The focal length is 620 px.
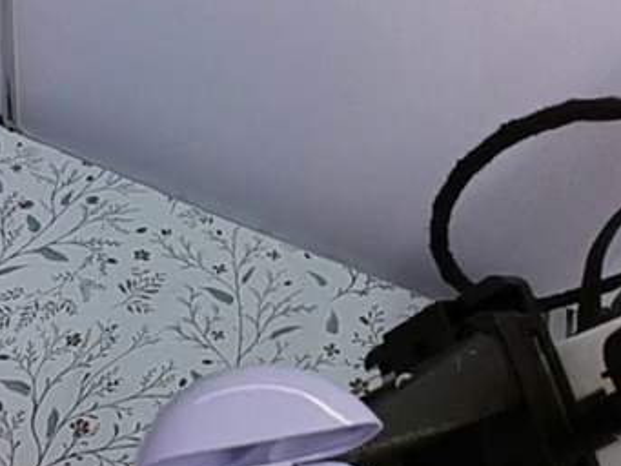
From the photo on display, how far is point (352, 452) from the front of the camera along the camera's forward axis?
126mm

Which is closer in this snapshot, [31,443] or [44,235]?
[31,443]

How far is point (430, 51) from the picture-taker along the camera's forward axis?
1.831 ft

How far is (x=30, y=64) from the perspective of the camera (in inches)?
29.10

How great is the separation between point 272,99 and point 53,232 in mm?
268

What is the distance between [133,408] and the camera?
46.5 centimetres

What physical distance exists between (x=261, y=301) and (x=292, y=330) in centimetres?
4.5

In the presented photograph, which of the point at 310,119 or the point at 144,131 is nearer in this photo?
the point at 310,119

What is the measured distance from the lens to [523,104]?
552 mm

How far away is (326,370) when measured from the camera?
53.8cm

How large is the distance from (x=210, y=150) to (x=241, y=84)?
0.318ft

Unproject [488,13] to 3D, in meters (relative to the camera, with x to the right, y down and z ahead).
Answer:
(0.163, -0.195, 0.520)

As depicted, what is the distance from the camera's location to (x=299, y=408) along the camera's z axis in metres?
0.106

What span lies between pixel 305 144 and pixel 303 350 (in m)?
0.228

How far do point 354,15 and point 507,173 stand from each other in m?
0.215

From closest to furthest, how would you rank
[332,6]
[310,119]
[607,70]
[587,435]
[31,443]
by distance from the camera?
[587,435]
[31,443]
[607,70]
[332,6]
[310,119]

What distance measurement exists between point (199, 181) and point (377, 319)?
11.10 inches

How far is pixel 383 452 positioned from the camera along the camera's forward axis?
0.131 m

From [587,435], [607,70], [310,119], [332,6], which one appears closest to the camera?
[587,435]

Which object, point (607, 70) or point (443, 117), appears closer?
point (607, 70)

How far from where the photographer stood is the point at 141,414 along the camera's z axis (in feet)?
1.520

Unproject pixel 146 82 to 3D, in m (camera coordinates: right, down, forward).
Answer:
(-0.190, -0.174, 0.689)

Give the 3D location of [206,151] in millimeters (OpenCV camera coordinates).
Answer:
(-120, -94, 709)
